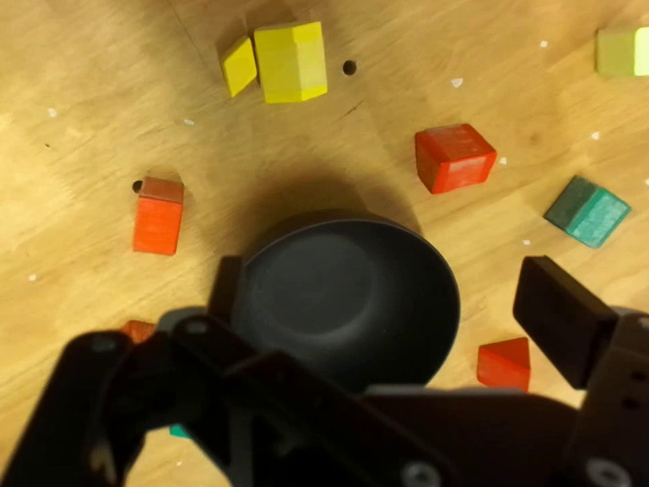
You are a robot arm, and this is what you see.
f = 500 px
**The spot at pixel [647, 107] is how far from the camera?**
roughly 38.7 cm

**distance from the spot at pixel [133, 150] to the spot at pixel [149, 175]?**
roughly 1.9 cm

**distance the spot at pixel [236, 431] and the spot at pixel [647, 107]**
roughly 41.1 cm

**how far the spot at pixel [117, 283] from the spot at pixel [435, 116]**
roughly 25.1 cm

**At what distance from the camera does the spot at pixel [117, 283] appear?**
roughly 34.3 cm

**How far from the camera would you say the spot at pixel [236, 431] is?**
roughly 9.4 cm

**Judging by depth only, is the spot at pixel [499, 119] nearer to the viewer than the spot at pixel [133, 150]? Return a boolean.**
false

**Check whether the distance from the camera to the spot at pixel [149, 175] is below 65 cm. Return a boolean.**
true

